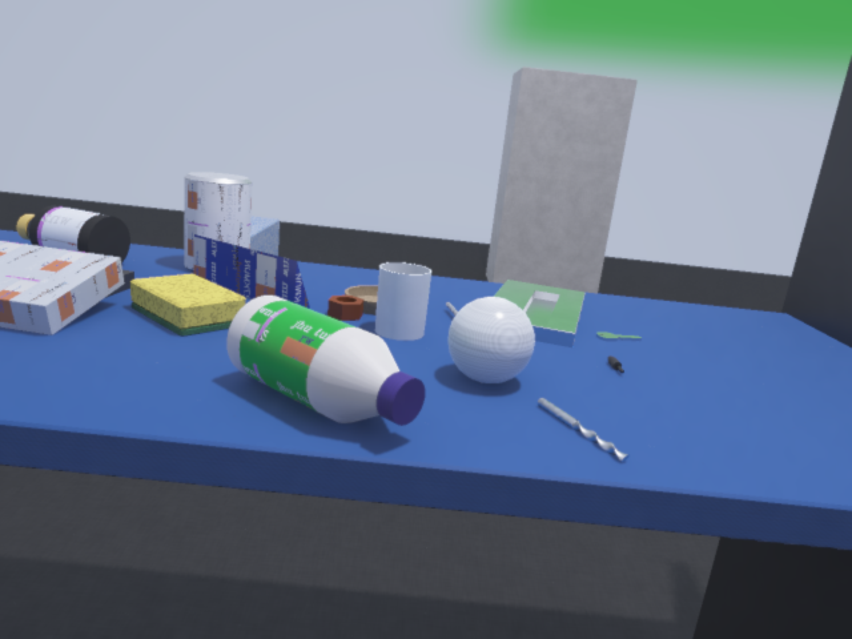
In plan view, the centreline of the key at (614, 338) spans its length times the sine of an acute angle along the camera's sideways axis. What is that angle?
79 deg

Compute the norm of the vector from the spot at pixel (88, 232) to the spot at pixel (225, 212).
14 cm

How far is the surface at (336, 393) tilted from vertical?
2 deg

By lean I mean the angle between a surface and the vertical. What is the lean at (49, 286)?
78 deg

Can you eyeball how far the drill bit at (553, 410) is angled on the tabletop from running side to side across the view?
62 deg

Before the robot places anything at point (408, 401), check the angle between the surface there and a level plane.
90 deg

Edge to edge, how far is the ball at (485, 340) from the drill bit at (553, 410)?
3 cm

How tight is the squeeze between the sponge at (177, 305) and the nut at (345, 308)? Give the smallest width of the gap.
9 cm

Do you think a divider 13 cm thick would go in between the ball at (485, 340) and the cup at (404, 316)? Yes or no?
no

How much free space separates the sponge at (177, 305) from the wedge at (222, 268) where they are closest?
5 cm

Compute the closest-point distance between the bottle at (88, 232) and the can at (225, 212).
6 cm

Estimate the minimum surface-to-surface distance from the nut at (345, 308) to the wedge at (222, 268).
2 cm

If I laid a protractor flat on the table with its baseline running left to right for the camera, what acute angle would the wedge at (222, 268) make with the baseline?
32 deg

